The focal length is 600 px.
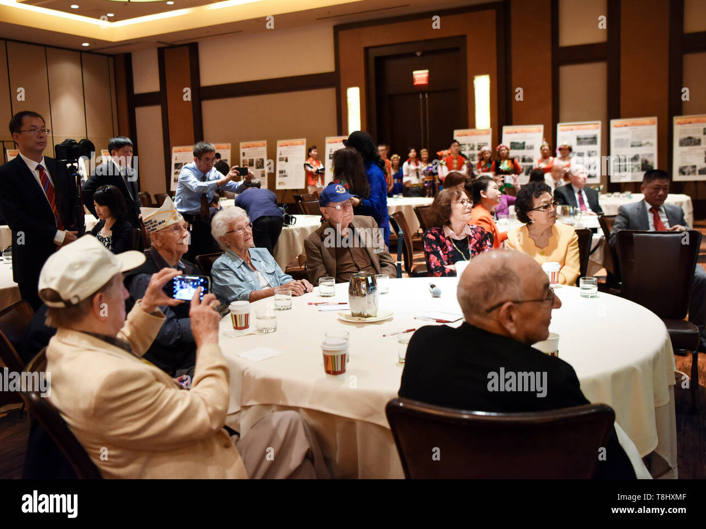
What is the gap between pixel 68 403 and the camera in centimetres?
139

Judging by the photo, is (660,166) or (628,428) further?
(660,166)

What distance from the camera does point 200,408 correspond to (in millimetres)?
1489

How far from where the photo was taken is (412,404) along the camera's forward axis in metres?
1.23

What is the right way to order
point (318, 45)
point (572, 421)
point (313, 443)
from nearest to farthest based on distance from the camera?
1. point (572, 421)
2. point (313, 443)
3. point (318, 45)

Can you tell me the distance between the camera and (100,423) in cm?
137

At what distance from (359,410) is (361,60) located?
1123cm

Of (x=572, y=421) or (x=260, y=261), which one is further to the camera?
(x=260, y=261)

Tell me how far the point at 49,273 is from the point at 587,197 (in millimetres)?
5936

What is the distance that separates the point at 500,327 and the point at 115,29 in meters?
13.6

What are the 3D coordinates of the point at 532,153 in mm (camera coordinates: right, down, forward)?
(3223, -2004, 10840)

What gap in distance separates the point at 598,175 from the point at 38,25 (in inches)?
421

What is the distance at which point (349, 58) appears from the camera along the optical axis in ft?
39.9

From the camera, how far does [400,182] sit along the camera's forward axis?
11.6 metres

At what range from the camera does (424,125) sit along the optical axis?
12.3 m

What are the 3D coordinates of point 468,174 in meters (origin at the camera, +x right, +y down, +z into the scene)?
(1.91, -1.49, 9.99)

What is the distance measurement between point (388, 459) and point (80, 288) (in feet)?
3.22

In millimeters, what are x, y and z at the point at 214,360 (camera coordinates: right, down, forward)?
(-371, 257, 1613)

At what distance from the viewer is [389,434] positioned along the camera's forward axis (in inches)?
70.0

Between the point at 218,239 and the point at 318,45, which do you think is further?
the point at 318,45

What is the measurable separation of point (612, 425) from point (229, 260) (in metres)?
2.40

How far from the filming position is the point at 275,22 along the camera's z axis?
12073 millimetres

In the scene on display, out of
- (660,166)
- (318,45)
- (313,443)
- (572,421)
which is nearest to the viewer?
(572,421)
